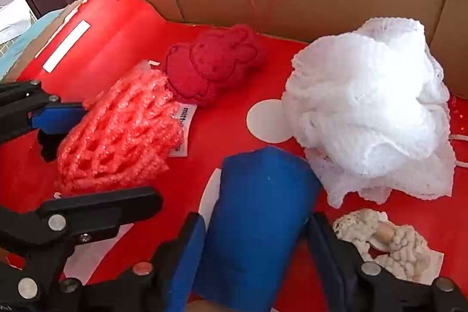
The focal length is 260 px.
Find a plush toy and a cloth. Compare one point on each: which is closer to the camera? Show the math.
Plush toy: at (215, 64), depth ≈ 15.3 cm
Cloth: at (270, 188), depth ≈ 12.2 cm
Depths: 12.2 < 15.3
Closer to the camera: cloth
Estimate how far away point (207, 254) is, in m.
0.115
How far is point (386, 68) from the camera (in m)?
0.088
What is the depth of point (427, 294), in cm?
6.3
